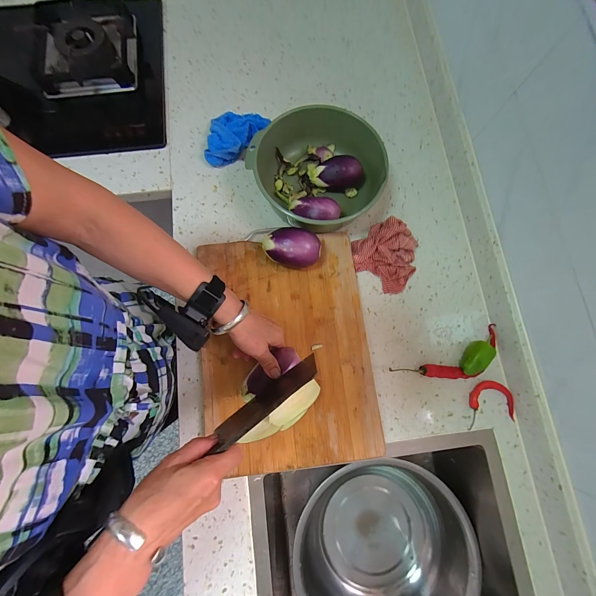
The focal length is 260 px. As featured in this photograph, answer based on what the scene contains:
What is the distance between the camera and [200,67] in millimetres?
611

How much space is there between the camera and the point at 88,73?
0.539 meters

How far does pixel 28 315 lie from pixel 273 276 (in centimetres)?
33.2

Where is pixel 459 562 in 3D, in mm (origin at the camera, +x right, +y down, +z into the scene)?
(313, 511, 509)

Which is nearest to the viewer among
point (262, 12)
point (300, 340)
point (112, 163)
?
point (300, 340)

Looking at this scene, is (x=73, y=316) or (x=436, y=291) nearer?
(x=73, y=316)

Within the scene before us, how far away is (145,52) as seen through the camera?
0.639m

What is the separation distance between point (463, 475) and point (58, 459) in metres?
0.800

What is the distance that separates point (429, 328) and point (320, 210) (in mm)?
295

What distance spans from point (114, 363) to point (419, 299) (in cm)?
48.5

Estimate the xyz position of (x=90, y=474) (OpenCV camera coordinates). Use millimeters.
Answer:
(-209, 178, 265)

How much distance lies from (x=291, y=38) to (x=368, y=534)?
3.818 feet

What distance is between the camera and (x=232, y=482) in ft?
1.411

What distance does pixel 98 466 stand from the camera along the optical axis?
0.274 m

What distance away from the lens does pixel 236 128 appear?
536 millimetres

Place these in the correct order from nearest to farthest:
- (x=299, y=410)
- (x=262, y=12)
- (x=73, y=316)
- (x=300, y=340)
(x=73, y=316), (x=299, y=410), (x=300, y=340), (x=262, y=12)

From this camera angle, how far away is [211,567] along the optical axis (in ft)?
1.336

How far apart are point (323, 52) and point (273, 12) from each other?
14.8 cm

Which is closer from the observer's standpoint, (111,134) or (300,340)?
(300,340)

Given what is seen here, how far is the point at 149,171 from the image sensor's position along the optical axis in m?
0.548

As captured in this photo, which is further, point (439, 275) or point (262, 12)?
point (262, 12)

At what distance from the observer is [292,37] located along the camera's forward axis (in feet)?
2.087

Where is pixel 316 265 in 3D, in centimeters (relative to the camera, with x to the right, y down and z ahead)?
(3.4, -6.1, 49.1)
